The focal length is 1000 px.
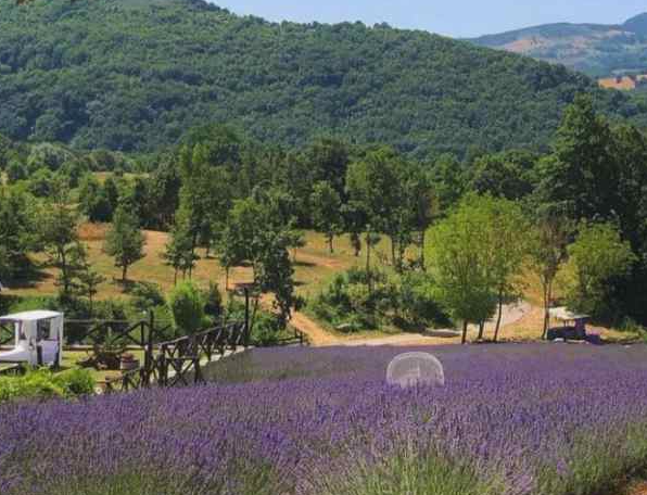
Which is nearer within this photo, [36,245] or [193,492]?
[193,492]

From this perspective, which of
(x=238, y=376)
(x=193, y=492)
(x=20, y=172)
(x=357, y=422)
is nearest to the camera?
(x=193, y=492)

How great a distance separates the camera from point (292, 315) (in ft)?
147

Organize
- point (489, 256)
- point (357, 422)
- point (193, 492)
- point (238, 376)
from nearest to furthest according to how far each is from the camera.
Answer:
point (193, 492) < point (357, 422) < point (238, 376) < point (489, 256)

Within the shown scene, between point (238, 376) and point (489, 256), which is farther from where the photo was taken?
point (489, 256)

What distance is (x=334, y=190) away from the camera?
7184 centimetres

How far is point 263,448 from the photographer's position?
274 inches

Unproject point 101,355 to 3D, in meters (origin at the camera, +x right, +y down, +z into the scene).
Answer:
(-5.02, 2.45, 22.85)

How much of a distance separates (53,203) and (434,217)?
23.1 metres

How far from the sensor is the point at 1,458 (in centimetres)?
665

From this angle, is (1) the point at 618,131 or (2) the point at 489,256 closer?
(2) the point at 489,256

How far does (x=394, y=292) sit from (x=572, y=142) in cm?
1415

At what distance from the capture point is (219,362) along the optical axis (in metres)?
16.8

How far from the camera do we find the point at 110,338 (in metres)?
24.1

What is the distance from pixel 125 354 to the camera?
75.7 feet

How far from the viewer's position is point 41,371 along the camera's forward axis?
12.7 m

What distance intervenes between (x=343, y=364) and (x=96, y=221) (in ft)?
165

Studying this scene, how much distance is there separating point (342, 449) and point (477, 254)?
34244 millimetres

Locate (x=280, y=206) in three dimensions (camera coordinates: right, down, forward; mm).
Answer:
(-2591, -2465, 61121)

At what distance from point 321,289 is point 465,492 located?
141 ft

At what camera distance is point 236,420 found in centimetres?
786

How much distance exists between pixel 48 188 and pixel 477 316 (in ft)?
126

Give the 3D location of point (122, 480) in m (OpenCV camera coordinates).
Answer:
(-1.15, 1.34, 5.78)
